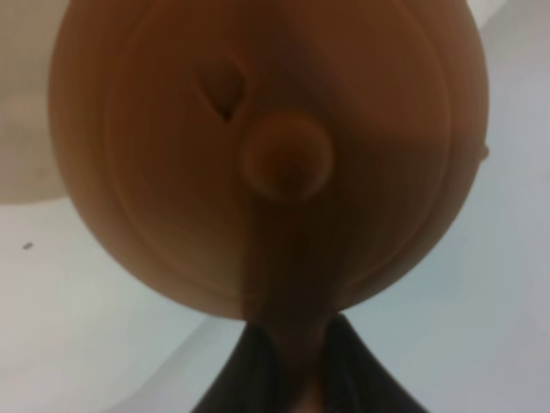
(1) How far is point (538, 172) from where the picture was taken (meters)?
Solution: It's 0.411 meters away.
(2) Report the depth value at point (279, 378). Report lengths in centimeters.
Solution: 10.8 centimeters from the camera.
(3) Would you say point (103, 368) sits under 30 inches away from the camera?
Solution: Yes.
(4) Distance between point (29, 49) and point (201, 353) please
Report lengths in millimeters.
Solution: That's roughly 365 millimeters.
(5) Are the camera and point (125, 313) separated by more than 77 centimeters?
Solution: No.
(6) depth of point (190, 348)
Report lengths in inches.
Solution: Point (190, 348) sits about 19.1 inches away.
